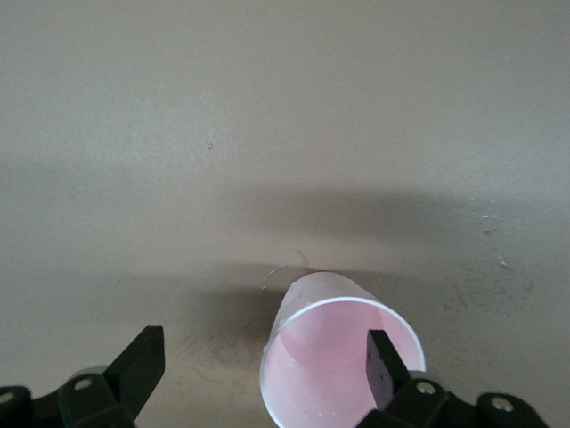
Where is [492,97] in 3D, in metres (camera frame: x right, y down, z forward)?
(0.135, -0.080, 0.227)

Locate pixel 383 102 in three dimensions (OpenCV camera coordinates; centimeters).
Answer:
(6.3, -7.6, 22.5)

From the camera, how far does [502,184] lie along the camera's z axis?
9.19 inches

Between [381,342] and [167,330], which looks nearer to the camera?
[381,342]

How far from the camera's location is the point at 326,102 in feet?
0.736

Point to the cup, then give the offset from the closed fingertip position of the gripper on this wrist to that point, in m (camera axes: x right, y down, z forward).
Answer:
[331, 351], offset (0.040, 0.029, 0.071)

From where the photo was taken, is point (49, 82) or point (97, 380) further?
point (49, 82)

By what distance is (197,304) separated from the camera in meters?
0.238

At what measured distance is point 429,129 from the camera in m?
0.228

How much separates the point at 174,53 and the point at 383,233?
180 mm

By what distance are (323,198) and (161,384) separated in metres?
0.175

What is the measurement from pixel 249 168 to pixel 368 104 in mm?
88

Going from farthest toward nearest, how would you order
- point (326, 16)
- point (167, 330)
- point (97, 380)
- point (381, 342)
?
point (167, 330)
point (326, 16)
point (381, 342)
point (97, 380)

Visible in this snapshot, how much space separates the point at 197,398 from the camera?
246 millimetres

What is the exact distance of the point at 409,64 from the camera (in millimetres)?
223

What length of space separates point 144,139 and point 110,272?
93mm

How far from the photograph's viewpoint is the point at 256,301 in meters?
0.239

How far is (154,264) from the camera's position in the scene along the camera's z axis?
23.4 centimetres
